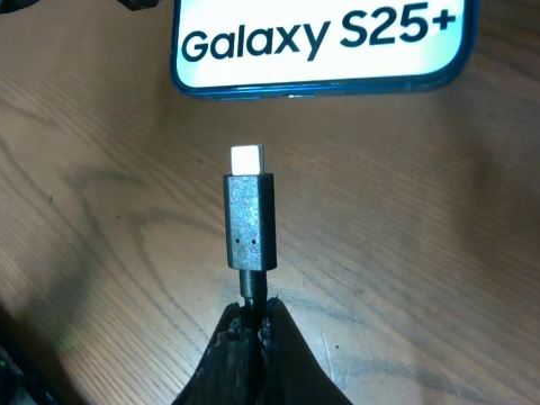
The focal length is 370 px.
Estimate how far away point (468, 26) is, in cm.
7.5
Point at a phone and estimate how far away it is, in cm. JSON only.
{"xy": [257, 48], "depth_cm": 9.3}
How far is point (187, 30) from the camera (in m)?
0.10
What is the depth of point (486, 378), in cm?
21.6
